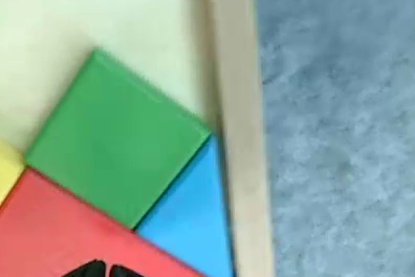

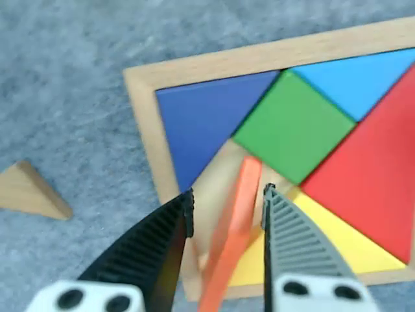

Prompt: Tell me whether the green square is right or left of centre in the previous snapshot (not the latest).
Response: left

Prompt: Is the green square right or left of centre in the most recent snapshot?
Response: right

